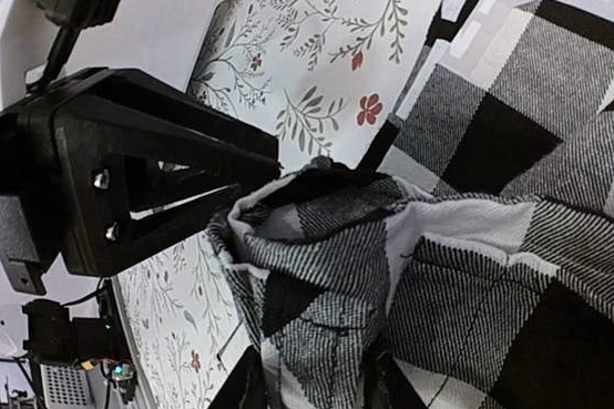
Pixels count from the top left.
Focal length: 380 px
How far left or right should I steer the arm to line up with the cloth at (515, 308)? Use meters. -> 0.052 meters right
